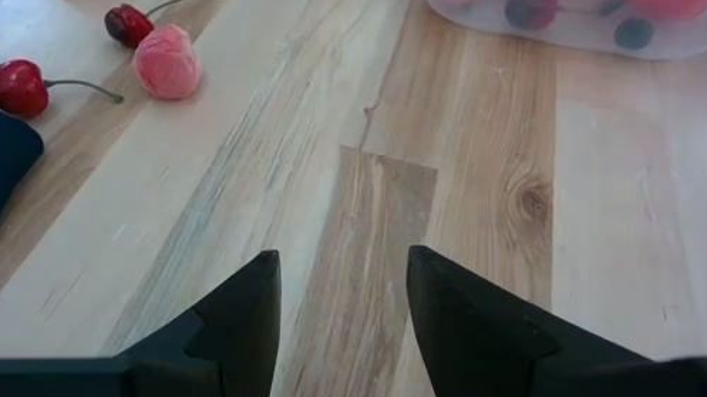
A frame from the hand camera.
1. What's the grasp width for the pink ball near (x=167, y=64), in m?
0.025
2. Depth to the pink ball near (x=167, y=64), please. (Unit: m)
0.197
